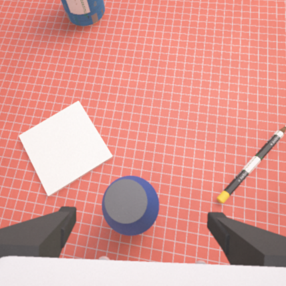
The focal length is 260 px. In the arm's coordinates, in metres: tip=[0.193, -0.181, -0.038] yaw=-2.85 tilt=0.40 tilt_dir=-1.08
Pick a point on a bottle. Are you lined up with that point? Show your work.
Bottle: pixel (130, 205)
Spot straight below the gripper: (142, 217)
Gap right in the image ~ -0.008 m
Gap up in the image ~ 0.008 m
Image right, in the arm's axes = (cos(yaw), sin(yaw)) = (cos(-2.85), sin(-2.85)) = (-0.958, -0.287)
Image up, in the arm's axes = (-sin(yaw), cos(yaw)) = (0.287, -0.958)
Move = gap right * image right + gap up * image up = -0.008 * (-0.958, -0.287) + 0.008 * (0.287, -0.958) = (0.010, -0.005) m
Target = tip + move = (0.193, -0.181) + (0.010, -0.005) = (0.203, -0.186) m
Length of the move = sqrt(0.010**2 + (-0.005)**2) = 0.011 m
Lined up (within 0.02 m)? 0.011 < 0.02, so yes
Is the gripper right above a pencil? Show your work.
Pencil: pixel (251, 165)
Spot straight below the gripper: (142, 217)
Gap right in the image ~ 0.132 m
Gap up in the image ~ 0.068 m
Image right, in the arm's axes = (cos(yaw), sin(yaw)) = (cos(-2.85), sin(-2.85)) = (-0.958, -0.287)
Image up, in the arm's axes = (-sin(yaw), cos(yaw)) = (0.287, -0.958)
Move = gap right * image right + gap up * image up = 0.132 * (-0.958, -0.287) + 0.068 * (0.287, -0.958) = (-0.107, -0.103) m
Target = tip + move = (0.193, -0.181) + (-0.107, -0.103) = (0.086, -0.284) m
Length of the move = sqrt((-0.107)**2 + (-0.103)**2) = 0.149 m
Lined up (within 0.02 m)? 0.149 >= 0.02, so no
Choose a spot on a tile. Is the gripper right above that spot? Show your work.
Tile: pixel (64, 147)
Spot straight below the gripper: (142, 217)
Gap right in the image ~ -0.111 m
Gap up in the image ~ 0.087 m
Image right, in the arm's axes = (cos(yaw), sin(yaw)) = (cos(-2.85), sin(-2.85)) = (-0.958, -0.287)
Image up, in the arm's axes = (-sin(yaw), cos(yaw)) = (0.287, -0.958)
Move = gap right * image right + gap up * image up = -0.111 * (-0.958, -0.287) + 0.087 * (0.287, -0.958) = (0.131, -0.051) m
Target = tip + move = (0.193, -0.181) + (0.131, -0.051) = (0.324, -0.232) m
Length of the move = sqrt(0.131**2 + (-0.051)**2) = 0.141 m
Lined up (within 0.02 m)? 0.141 >= 0.02, so no
